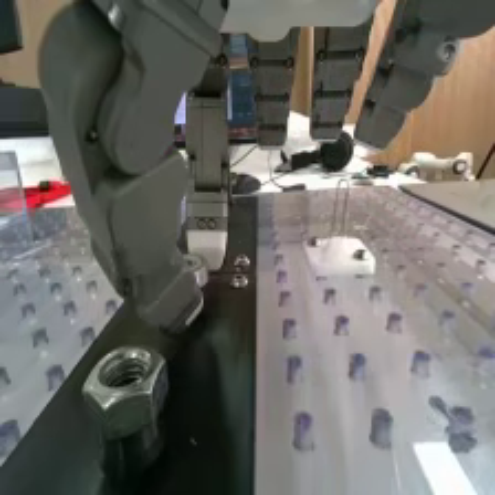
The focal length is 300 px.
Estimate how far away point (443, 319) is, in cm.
13.9
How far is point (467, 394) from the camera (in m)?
0.101
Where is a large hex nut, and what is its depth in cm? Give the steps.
Position in the image: (127, 392)
Opposite edges: (111, 352), (147, 425)
Apparent size = sqrt((147 - 111)^2 + (425 - 352)^2) = 81 px
True size: about 2.0 cm
Depth = focal length * true size / apparent size = 300 * 2.0 / 81 = 7.4 cm
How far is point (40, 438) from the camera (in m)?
0.087
